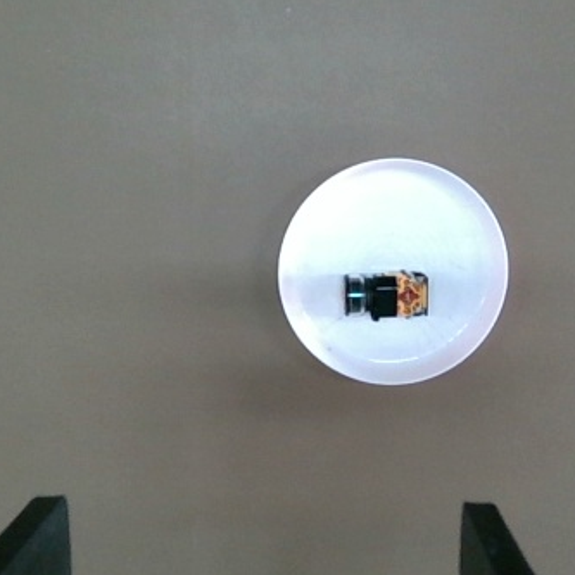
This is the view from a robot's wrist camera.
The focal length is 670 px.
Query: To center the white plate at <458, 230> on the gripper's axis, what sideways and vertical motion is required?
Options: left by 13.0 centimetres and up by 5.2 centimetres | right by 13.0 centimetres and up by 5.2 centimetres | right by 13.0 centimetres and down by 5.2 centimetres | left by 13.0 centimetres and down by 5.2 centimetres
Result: right by 13.0 centimetres and up by 5.2 centimetres
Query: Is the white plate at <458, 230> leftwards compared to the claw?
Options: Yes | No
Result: No
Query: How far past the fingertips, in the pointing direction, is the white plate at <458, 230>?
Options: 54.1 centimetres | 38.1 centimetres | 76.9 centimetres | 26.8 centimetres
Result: 38.1 centimetres
